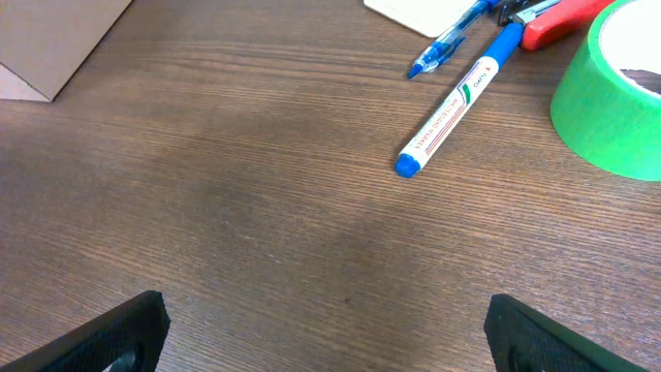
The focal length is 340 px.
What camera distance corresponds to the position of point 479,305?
164 mm

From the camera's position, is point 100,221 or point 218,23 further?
point 218,23

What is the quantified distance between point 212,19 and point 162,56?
0.062m

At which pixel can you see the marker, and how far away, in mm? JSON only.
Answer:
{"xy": [451, 116], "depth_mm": 205}

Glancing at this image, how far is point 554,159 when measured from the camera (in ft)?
0.632

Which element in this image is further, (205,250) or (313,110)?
(313,110)

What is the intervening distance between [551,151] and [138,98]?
319 mm

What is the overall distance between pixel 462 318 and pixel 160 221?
194 mm

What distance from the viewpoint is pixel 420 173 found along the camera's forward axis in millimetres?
205

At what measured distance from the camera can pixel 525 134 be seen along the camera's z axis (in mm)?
204

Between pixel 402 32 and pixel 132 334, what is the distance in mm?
269

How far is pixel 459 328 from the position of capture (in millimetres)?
161

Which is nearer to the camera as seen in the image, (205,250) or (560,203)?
(560,203)

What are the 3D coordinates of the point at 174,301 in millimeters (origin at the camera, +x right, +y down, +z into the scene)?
(-90, 68, 196)

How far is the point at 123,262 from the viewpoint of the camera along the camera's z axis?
21.6 centimetres

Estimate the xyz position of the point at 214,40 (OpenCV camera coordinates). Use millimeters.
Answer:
(-106, -135, 313)

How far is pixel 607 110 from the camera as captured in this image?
6.42 inches

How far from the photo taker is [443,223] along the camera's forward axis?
0.187 m
